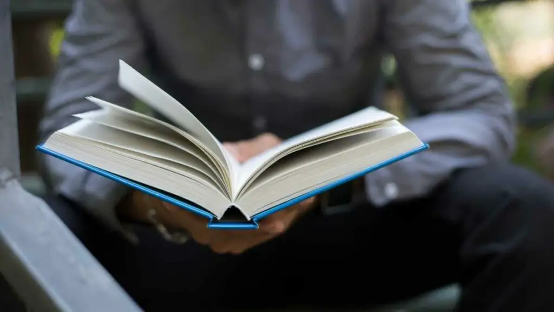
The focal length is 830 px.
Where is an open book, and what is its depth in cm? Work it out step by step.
Position in the image: (211, 166)
Edges: (37, 147), (422, 150)
Size in the image = sqrt((422 - 37)^2 + (150 - 147)^2) = 385 px
Actual size: about 27.6 cm
Distance from the camera = focal length * actual size / size in the image = 830 * 27.6 / 385 = 59.5 cm
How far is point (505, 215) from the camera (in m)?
0.717
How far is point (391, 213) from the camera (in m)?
0.853
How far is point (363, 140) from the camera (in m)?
0.615
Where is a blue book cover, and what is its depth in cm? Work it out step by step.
Position in the image: (208, 214)
Edges: (37, 147), (427, 147)
Size in the image = 427 - 37 = 390 px
Actual size: about 26.9 cm
Distance from the camera = focal length * actual size / size in the image = 830 * 26.9 / 390 = 57.2 cm
